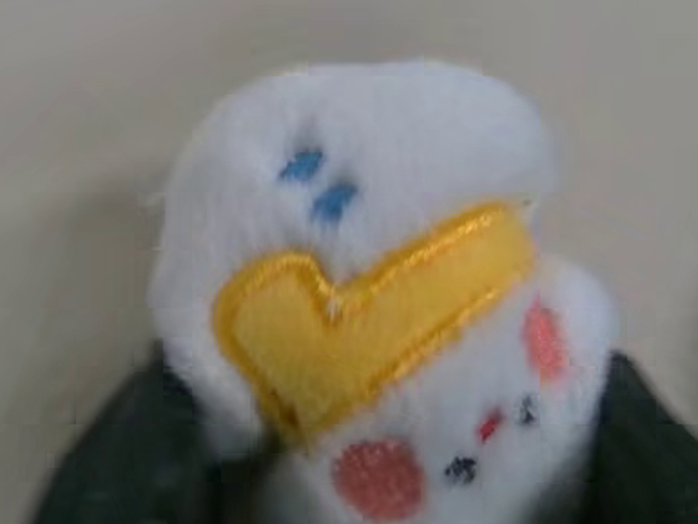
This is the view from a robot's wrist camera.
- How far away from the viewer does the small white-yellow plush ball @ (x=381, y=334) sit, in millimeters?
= 74
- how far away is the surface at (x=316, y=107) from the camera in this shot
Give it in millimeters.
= 83
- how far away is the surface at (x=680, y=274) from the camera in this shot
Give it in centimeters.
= 11.7
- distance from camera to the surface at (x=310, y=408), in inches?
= 2.9
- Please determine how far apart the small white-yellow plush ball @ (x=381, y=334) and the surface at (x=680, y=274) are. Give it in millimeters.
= 66
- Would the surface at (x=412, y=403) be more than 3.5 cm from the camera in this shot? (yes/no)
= yes
